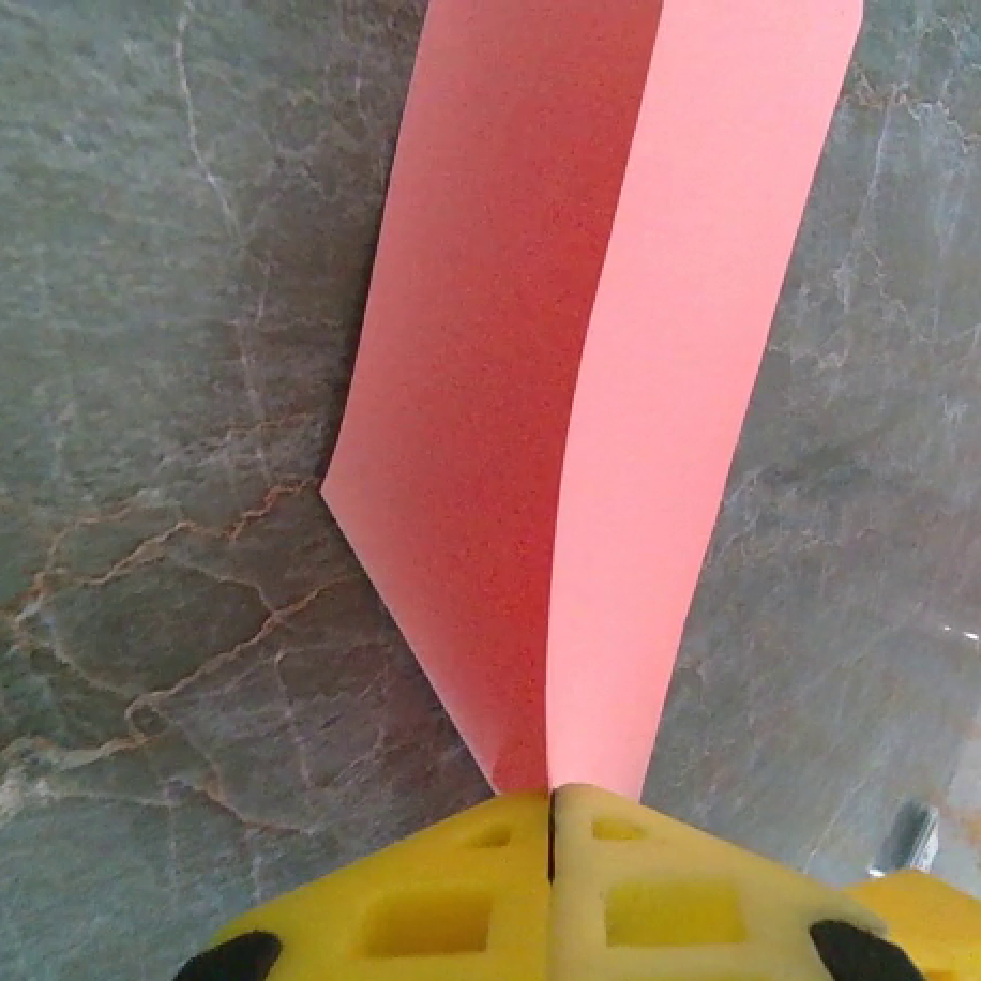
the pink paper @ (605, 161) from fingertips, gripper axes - right by 0.1 inches, up by 2.7 inches and forward by 0.5 inches
